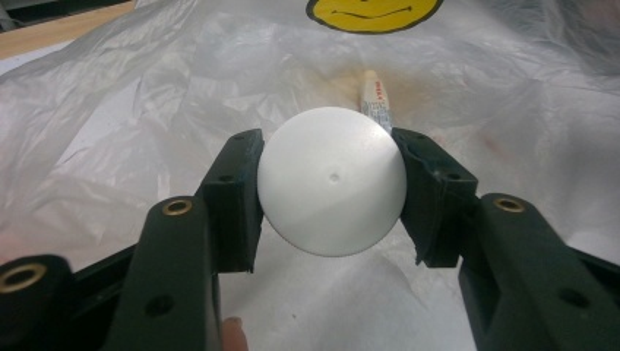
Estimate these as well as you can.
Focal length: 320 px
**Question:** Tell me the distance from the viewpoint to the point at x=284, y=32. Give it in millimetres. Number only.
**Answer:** 351

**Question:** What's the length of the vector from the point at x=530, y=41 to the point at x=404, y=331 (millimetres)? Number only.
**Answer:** 354

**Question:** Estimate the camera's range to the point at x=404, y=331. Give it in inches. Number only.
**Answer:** 7

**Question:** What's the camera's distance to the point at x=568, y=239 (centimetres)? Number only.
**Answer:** 21

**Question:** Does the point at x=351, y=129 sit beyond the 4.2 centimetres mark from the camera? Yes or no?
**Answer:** yes

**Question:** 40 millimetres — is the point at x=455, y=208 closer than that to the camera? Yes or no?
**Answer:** no

